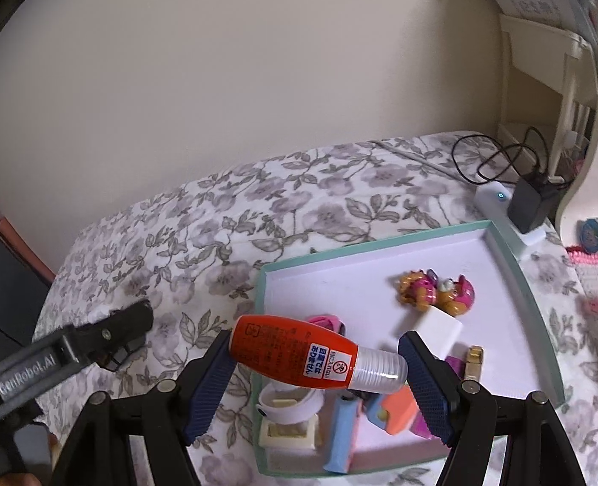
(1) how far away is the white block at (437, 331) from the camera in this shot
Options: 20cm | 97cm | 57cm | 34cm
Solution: 20cm
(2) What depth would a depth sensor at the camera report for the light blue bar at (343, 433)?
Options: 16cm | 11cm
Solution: 16cm
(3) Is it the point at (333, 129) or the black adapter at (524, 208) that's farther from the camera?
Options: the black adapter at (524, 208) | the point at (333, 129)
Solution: the point at (333, 129)
